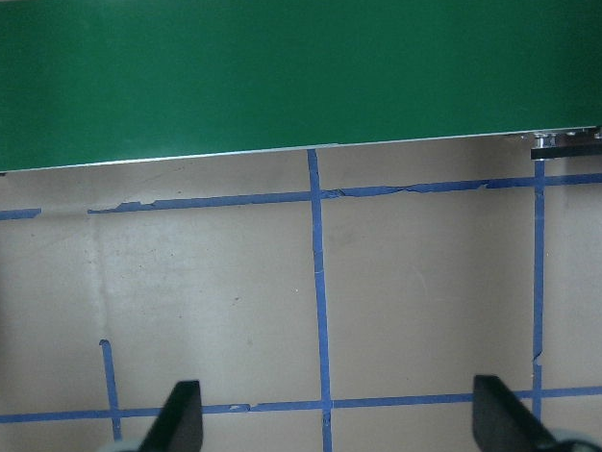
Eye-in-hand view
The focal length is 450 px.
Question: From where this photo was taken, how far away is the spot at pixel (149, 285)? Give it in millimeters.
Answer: Around 501 mm.

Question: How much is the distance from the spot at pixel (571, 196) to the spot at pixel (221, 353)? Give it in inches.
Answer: Around 16.5 in.

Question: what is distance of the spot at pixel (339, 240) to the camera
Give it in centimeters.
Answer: Around 49.0 cm.

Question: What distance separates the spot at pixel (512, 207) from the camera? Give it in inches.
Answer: Around 18.9 in.

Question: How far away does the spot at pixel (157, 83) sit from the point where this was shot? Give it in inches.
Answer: Around 15.7 in.

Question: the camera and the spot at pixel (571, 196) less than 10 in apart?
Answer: Nope.

